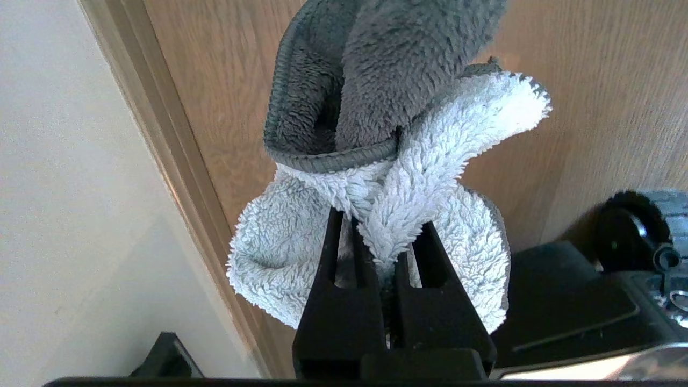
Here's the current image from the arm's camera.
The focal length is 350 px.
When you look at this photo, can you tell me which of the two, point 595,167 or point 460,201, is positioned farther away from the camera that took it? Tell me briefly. Of point 595,167 and point 460,201, the one farther from the camera is point 595,167.
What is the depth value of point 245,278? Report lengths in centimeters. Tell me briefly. The range from the camera to point 245,278 is 13.8 centimeters.
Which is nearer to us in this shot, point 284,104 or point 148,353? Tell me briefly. Out of point 284,104 and point 148,353, closest to the camera is point 284,104.
